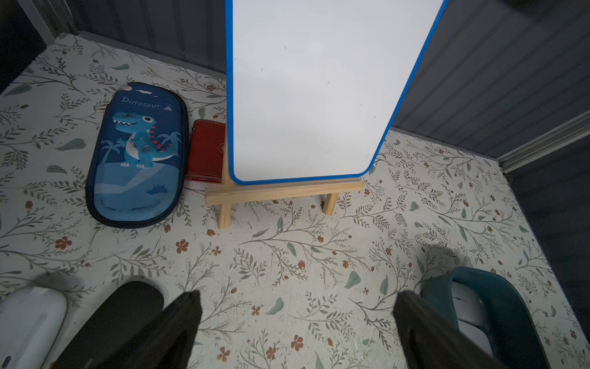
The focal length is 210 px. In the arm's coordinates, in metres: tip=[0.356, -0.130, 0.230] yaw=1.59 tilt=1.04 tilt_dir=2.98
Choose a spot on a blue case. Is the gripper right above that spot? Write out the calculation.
Blue case: at (140, 159)
Spot straight below the gripper: (246, 312)
Error right in the image: about -0.167 m
Error up in the image: about 0.166 m
Image right, in the arm's axes = (cos(yaw), sin(yaw)) = (cos(1.59), sin(1.59)) = (-0.019, 1.000)
Image up, in the arm's axes = (-sin(yaw), cos(yaw)) = (-1.000, -0.019)
Move = error right * image right + error up * image up = -0.167 * (-0.019, 1.000) + 0.166 * (-1.000, -0.019) = (-0.163, -0.170) m
New position = tip + move = (0.356, -0.130) + (-0.163, -0.170) = (0.193, -0.300) m
Length of the move = sqrt((-0.163)^2 + (-0.170)^2) = 0.236 m
Lined up (within 0.02 m)? 0.236 >= 0.02, so no
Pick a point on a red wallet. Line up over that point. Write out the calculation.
Red wallet: at (206, 158)
Spot straight below the gripper: (246, 312)
Error right in the image: about -0.090 m
Error up in the image: about 0.199 m
Image right, in the arm's axes = (cos(yaw), sin(yaw)) = (cos(1.59), sin(1.59)) = (-0.019, 1.000)
Image up, in the arm's axes = (-sin(yaw), cos(yaw)) = (-1.000, -0.019)
Move = error right * image right + error up * image up = -0.090 * (-0.019, 1.000) + 0.199 * (-1.000, -0.019) = (-0.197, -0.094) m
New position = tip + move = (0.356, -0.130) + (-0.197, -0.094) = (0.159, -0.224) m
Length of the move = sqrt((-0.197)^2 + (-0.094)^2) = 0.218 m
Already lined up (within 0.02 m)? 0.218 >= 0.02, so no
